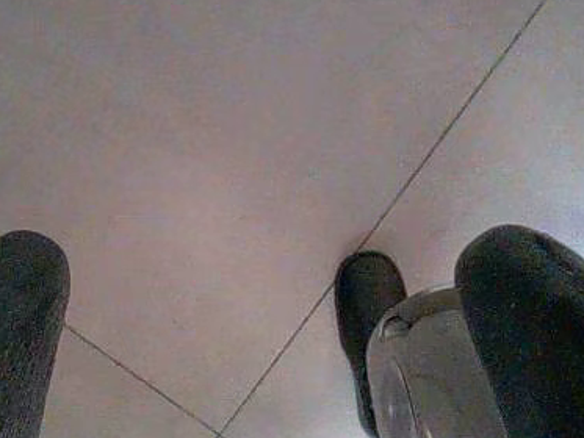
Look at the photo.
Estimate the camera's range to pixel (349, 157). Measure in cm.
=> 61.1 cm, roughly.
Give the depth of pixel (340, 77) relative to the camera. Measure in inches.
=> About 23.9 in from the camera.
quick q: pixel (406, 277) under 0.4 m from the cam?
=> No.
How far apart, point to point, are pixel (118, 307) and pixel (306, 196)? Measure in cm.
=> About 21.4 cm apart.
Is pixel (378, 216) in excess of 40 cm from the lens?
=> Yes.
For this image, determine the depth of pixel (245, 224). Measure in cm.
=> 61.3 cm from the camera.
